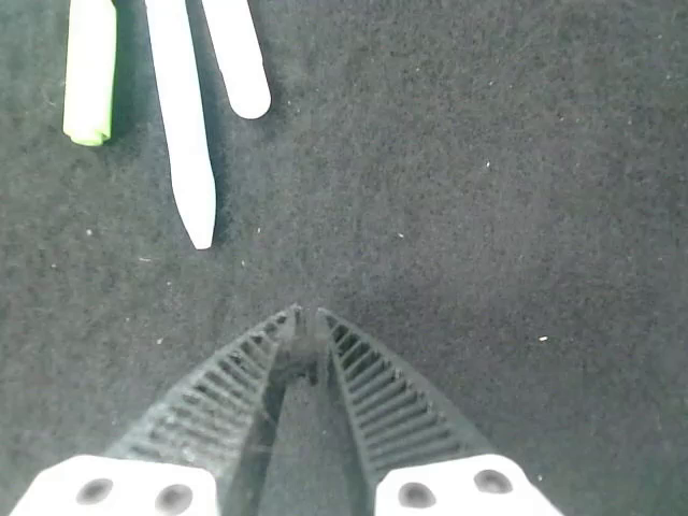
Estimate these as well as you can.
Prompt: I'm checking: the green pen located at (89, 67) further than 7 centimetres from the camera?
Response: Yep.

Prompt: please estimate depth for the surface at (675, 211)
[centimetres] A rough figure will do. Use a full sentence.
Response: Along the camera's viewing axis, the surface at (675, 211) is 13 centimetres out.

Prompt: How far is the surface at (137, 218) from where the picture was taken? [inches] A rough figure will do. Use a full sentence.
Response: From the viewpoint of this photo, the surface at (137, 218) is 6 inches away.

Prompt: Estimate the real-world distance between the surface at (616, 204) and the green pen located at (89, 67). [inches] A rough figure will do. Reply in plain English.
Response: Straight-line distance, the surface at (616, 204) to the green pen located at (89, 67): 6 inches.

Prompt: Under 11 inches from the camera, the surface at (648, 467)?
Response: Yep.

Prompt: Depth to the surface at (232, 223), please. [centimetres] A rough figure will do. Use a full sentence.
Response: Seen from the camera, the surface at (232, 223) lies at a depth of 14 centimetres.

